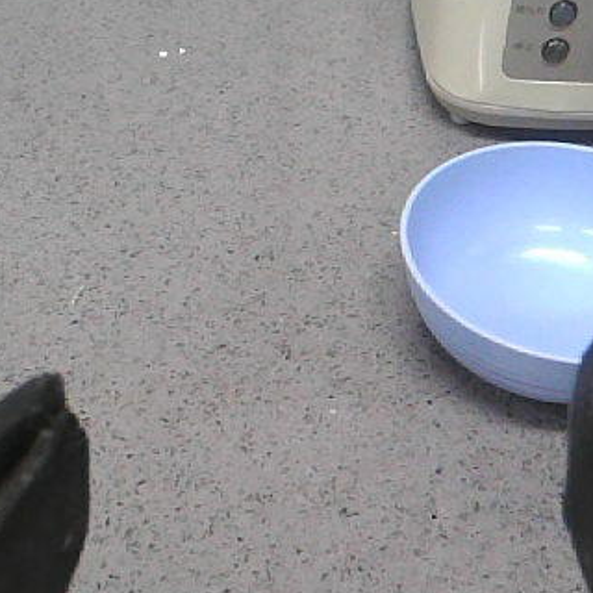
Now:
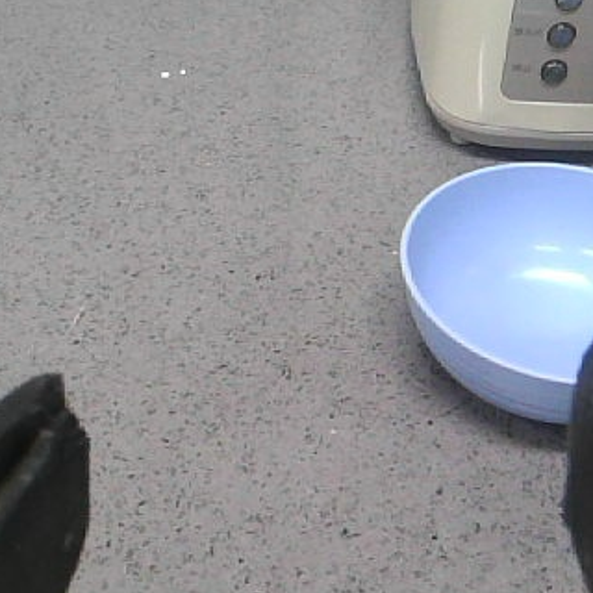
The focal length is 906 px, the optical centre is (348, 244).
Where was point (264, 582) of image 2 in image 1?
[263, 561]
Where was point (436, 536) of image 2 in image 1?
[435, 515]
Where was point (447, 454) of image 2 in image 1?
[447, 434]
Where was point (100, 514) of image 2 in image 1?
[99, 493]
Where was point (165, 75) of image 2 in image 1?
[164, 54]
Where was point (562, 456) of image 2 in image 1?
[561, 437]
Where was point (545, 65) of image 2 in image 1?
[547, 44]
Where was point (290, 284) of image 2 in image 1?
[289, 264]
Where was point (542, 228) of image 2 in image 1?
[542, 208]
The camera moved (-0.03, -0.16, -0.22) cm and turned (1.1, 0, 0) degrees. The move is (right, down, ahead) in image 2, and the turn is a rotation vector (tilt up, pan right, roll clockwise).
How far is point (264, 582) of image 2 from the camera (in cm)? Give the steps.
Match in image 1: (263, 561)
Lens distortion: small
Corrected for the turn = (263, 561) rotated by (-1.1, 0, 0) degrees = (262, 581)
Shift in x = 262 − 264 = -2 px, too small to triangulate
Depth by eye ≈ 32.2 cm
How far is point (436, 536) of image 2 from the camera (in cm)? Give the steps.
Match in image 1: (435, 515)
Lens distortion: small
Corrected for the turn = (435, 515) rotated by (-1.1, 0, 0) degrees = (436, 534)
Shift in y = 534 − 536 = -2 px, too small to triangulate
Depth by eye ≈ 33.7 cm
